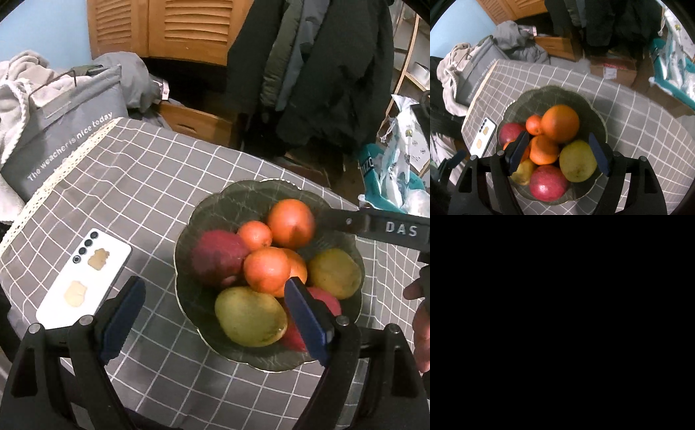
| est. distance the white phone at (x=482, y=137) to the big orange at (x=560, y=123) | 12 inches |
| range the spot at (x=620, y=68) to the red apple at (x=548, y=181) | 22 inches |
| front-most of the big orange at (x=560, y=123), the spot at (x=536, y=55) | the big orange at (x=560, y=123) |
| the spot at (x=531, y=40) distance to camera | 26 inches |
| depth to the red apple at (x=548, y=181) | 5 inches |
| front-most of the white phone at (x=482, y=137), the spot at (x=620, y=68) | the white phone at (x=482, y=137) |
